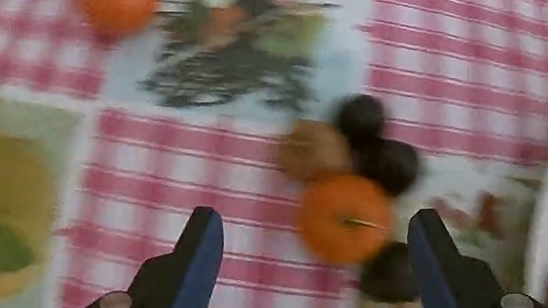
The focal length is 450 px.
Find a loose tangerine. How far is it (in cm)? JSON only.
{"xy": [343, 216], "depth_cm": 16.0}
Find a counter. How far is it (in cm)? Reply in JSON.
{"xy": [456, 37], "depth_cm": 23.1}
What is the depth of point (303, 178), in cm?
17.8
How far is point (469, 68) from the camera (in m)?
0.225
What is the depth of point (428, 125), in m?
0.210
